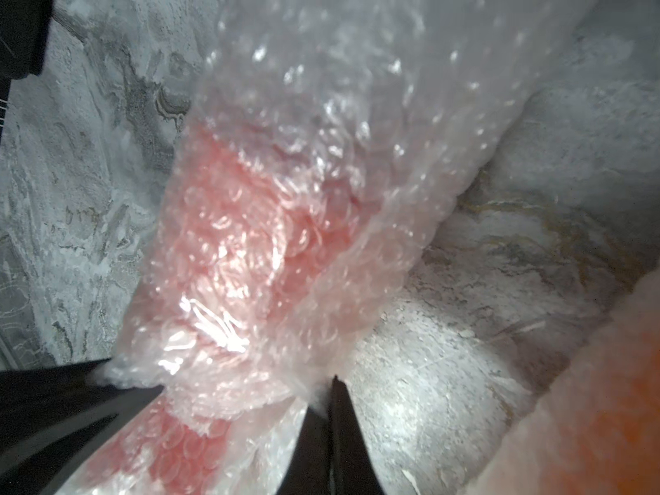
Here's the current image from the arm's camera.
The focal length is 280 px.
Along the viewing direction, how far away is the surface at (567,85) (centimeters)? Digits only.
10.7
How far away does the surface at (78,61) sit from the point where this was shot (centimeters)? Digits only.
23.8
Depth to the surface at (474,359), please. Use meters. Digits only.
0.125
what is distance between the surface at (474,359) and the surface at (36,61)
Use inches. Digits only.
16.8
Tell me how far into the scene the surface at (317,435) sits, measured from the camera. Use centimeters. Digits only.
7.1
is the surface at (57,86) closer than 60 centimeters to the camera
yes
